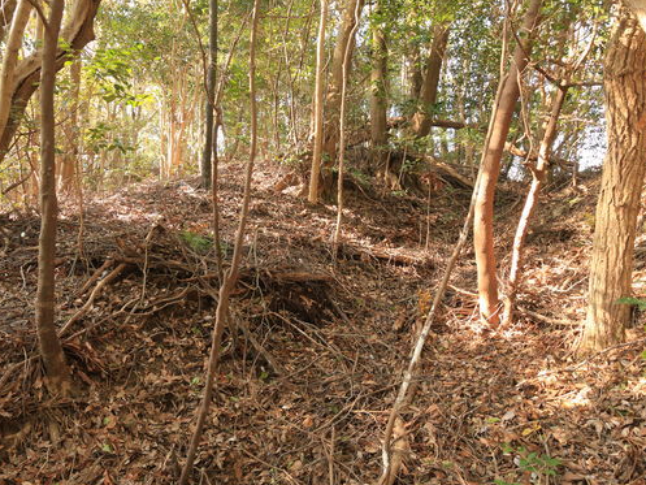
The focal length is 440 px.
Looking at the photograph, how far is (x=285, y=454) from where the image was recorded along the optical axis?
12.1ft

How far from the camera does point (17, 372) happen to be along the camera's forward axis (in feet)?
11.3

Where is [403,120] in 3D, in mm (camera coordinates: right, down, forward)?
(2048, -3137, 11523)

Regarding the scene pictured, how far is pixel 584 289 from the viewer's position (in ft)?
18.3

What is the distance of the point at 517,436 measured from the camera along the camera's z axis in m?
3.57

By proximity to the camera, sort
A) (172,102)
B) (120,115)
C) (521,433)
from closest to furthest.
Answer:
(521,433)
(172,102)
(120,115)

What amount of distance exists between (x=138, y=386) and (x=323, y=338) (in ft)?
7.13

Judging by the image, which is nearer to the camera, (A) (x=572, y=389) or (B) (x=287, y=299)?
(A) (x=572, y=389)

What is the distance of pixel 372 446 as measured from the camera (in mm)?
3722

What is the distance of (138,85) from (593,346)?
18.9 meters

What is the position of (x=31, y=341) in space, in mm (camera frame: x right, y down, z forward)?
(-2562, 869, 3645)

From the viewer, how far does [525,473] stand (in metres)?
3.20

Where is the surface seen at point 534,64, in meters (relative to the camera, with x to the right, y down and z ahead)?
(2.08, -1.76, 4.54)

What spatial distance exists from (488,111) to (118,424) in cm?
1103

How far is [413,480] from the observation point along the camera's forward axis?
10.9 feet

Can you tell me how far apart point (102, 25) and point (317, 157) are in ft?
31.5

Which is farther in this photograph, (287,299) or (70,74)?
(70,74)

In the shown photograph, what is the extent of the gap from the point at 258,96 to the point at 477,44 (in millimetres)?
10201

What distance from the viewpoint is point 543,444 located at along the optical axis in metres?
3.43

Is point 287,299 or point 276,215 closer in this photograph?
point 287,299

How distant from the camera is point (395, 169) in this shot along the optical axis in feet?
36.3

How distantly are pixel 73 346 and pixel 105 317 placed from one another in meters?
0.55

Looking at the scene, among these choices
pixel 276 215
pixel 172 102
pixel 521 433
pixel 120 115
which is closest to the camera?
pixel 521 433
